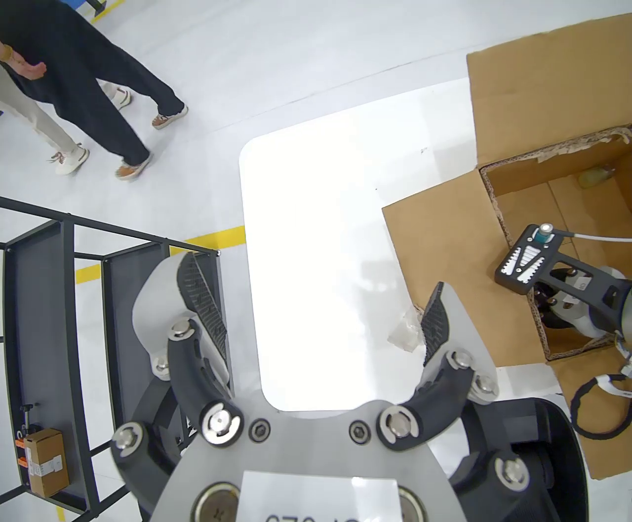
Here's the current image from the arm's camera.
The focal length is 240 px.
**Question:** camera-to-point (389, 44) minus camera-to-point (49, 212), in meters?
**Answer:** About 0.577 meters

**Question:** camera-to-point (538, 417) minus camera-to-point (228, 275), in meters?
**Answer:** About -0.601 meters

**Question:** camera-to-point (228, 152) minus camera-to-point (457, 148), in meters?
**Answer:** About 0.872 meters

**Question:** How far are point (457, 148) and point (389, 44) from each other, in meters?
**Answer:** About 1.168 meters

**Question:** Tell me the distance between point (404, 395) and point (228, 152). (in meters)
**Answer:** About 1.376 meters

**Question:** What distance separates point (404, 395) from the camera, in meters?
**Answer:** About 0.407 meters

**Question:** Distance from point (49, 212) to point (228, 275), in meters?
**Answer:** About 0.729 meters

